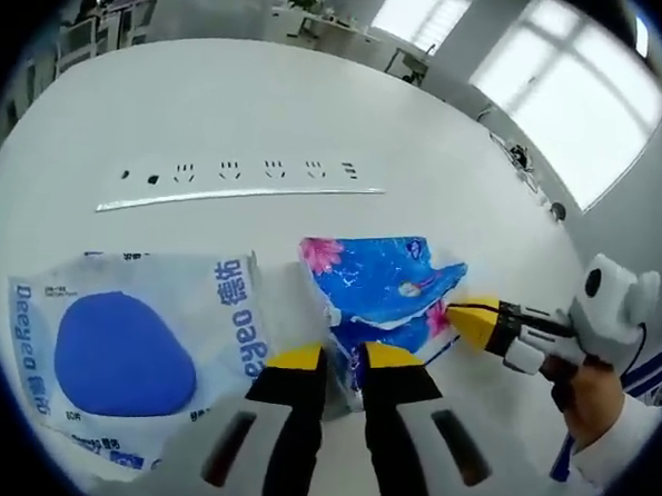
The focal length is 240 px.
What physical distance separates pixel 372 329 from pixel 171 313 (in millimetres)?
117

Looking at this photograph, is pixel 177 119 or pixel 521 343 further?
pixel 177 119

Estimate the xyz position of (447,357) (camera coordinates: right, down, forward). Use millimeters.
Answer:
(101, 97, 172)

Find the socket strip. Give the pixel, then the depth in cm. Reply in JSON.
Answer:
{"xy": [244, 186], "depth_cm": 18.5}

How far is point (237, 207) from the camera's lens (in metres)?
0.173

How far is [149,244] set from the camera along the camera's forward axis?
12.9 centimetres

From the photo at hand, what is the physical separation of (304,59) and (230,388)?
2.090ft

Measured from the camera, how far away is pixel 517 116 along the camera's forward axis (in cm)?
139.8

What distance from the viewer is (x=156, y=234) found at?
135mm

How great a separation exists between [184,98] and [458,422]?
14.97 inches

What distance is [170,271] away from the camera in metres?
0.115

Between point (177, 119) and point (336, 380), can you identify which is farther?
point (177, 119)

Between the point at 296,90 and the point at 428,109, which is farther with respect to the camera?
the point at 428,109

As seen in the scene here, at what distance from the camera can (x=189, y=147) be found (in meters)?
0.183

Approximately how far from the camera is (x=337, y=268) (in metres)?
0.146

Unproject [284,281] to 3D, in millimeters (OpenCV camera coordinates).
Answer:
(-32, 23, 158)

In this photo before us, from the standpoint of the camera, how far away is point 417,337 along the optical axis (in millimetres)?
166

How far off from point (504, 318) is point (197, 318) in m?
0.214
